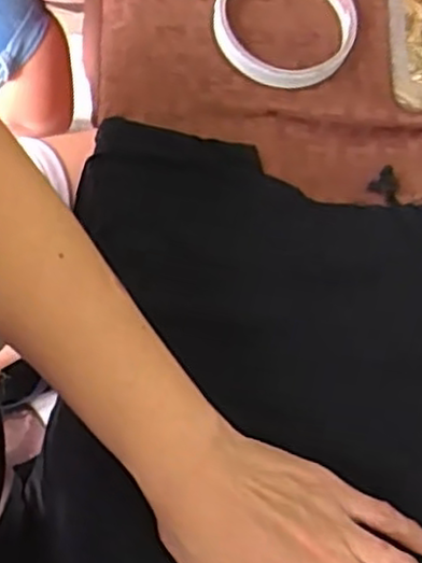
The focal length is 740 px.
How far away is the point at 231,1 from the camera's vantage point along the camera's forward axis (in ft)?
1.540

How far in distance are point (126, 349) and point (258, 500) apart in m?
0.100

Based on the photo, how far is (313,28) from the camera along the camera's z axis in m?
0.477

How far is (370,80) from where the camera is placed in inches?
18.59

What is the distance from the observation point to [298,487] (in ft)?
1.226

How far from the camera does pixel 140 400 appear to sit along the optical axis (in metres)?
0.337

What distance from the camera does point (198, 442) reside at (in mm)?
346

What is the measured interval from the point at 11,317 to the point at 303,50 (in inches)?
9.98

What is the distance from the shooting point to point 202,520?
1.155 feet

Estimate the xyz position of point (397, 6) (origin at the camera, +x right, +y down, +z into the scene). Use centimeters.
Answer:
(11.3, -16.8, 48.9)

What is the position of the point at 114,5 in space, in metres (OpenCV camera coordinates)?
(-0.061, -0.170, 0.467)

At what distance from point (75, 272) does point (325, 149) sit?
0.642 feet

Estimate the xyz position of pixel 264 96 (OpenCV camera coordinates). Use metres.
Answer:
(0.030, -0.108, 0.454)

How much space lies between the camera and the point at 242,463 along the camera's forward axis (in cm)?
36.6

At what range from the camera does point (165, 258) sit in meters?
0.408
